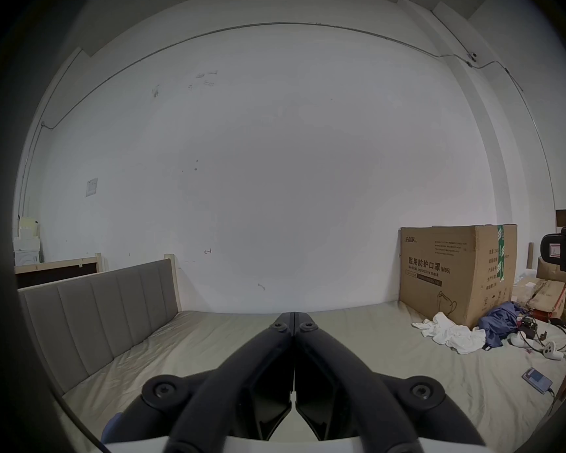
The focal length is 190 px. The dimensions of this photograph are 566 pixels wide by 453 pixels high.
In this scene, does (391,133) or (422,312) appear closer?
(422,312)

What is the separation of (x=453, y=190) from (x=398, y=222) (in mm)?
666

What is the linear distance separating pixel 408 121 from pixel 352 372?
1.669 metres

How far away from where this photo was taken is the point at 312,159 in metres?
1.111

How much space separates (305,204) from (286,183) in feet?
0.556

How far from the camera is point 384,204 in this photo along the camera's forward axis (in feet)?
3.568

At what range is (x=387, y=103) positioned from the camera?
1.102m

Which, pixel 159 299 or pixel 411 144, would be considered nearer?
pixel 159 299

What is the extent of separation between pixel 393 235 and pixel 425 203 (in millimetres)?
378

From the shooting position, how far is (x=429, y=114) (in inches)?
42.55

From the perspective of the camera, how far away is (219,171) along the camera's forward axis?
112.7cm

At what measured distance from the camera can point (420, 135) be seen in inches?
42.66

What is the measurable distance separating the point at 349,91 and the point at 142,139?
5.554ft

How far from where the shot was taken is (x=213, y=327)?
0.855 meters

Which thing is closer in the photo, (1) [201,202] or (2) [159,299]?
(2) [159,299]

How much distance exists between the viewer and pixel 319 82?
1127 mm

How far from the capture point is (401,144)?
1091mm

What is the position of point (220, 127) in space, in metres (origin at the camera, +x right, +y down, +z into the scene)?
(-0.440, -0.691, 1.140)

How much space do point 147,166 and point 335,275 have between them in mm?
1562

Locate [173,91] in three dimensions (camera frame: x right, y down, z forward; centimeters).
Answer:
(-98.2, -119.3, 117.2)

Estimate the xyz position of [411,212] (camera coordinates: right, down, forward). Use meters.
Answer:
(0.882, -0.106, 1.078)
